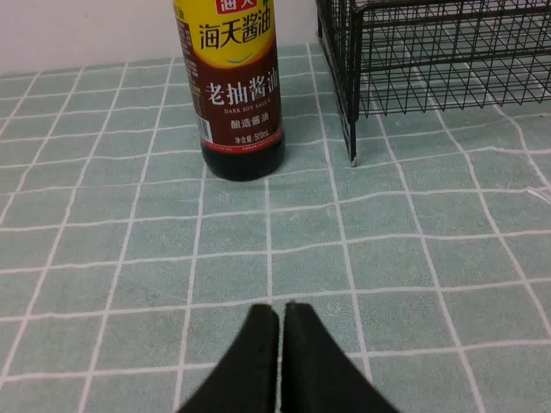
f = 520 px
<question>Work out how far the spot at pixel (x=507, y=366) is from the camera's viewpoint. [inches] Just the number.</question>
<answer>9.7</answer>
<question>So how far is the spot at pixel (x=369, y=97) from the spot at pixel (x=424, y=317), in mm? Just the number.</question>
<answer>233</answer>
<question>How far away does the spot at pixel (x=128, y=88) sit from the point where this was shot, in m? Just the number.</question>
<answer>0.499</answer>
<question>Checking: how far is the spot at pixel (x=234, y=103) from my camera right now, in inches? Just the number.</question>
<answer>13.0</answer>
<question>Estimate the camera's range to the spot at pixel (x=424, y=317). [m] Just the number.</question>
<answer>0.270</answer>
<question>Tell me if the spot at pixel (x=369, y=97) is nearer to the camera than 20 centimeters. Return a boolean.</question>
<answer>false</answer>
